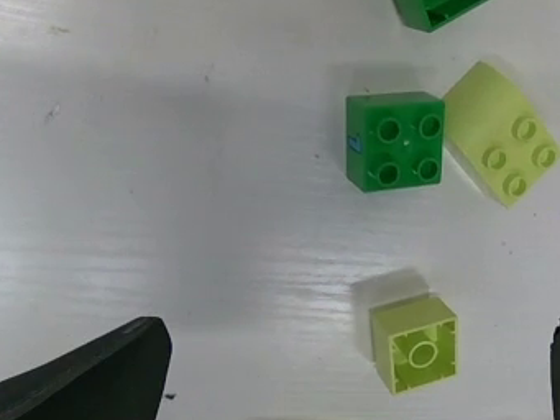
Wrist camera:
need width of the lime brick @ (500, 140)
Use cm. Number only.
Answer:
3.3
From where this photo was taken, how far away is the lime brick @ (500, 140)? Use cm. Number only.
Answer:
24.5
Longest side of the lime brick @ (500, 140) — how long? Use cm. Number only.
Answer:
5.0
